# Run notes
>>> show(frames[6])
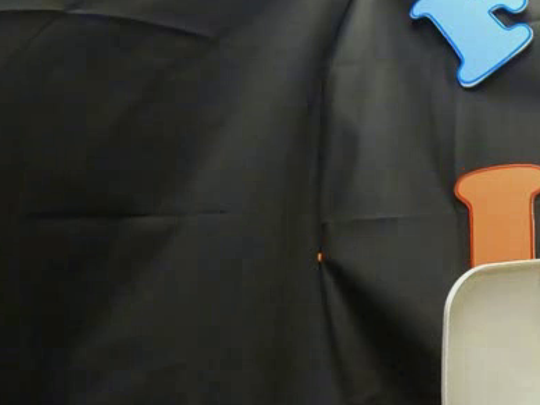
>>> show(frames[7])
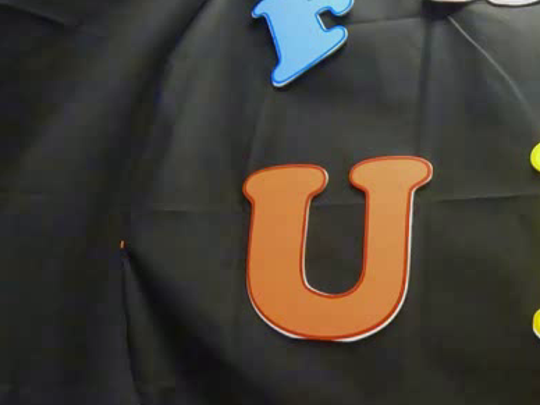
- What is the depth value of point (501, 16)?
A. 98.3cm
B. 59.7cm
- B
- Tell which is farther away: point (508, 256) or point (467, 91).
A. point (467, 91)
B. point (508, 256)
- A
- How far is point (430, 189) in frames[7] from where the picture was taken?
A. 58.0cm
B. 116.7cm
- A
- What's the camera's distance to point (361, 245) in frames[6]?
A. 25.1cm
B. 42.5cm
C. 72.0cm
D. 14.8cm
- C
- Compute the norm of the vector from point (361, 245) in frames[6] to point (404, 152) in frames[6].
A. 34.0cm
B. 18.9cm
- B
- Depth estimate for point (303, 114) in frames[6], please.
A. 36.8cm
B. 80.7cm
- B
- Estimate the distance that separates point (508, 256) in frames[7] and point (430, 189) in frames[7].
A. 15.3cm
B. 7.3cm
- A
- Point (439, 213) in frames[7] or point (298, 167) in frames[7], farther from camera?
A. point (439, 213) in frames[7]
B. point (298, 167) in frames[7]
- B
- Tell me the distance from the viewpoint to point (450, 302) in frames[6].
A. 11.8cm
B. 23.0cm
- B
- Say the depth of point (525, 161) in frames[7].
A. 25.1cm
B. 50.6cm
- B
